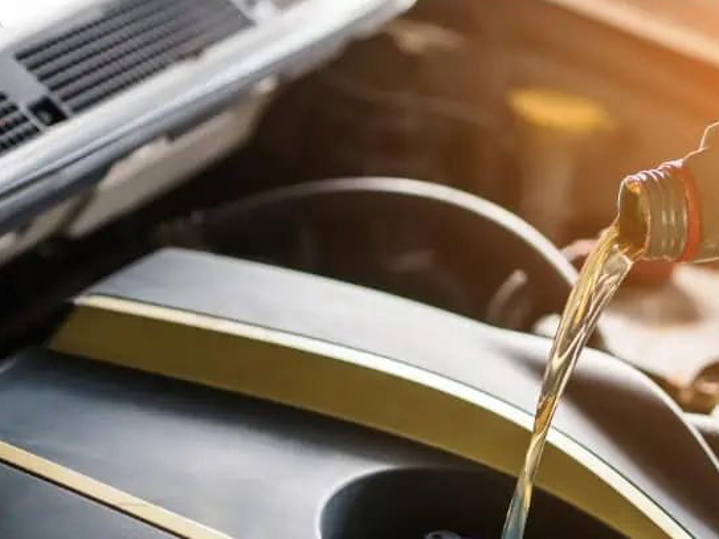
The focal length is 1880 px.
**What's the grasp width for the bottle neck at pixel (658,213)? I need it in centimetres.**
3.5 cm

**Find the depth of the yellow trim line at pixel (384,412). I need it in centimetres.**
85.5 cm

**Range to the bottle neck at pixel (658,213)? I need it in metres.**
0.710 m

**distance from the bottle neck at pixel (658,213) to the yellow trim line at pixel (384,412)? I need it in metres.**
0.201 m

